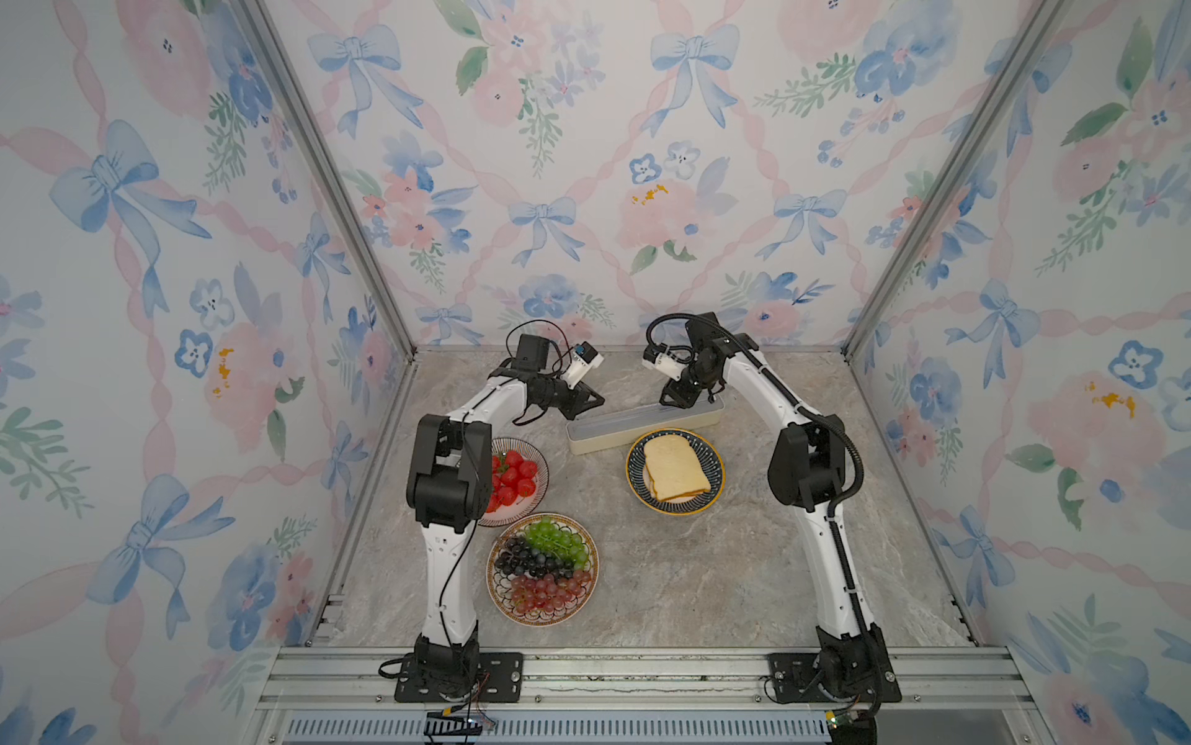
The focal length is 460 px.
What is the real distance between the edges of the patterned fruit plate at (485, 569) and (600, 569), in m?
0.209
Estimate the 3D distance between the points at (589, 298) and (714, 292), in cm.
31.0
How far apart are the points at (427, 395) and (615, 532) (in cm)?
57.6
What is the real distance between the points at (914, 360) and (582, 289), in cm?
77.3
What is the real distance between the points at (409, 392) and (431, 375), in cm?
6.8
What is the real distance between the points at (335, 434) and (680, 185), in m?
0.865
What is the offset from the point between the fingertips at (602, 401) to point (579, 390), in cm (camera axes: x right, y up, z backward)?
-4.4, 2.4, 10.1
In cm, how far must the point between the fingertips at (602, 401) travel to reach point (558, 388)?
13.0
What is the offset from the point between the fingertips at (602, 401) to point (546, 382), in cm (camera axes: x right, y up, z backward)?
-10.7, 3.9, 10.4
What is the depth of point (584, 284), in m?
1.124
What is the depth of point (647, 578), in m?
0.868
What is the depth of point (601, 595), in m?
0.846
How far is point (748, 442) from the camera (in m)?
1.058
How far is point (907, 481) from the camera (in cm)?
105.3
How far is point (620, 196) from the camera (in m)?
0.955
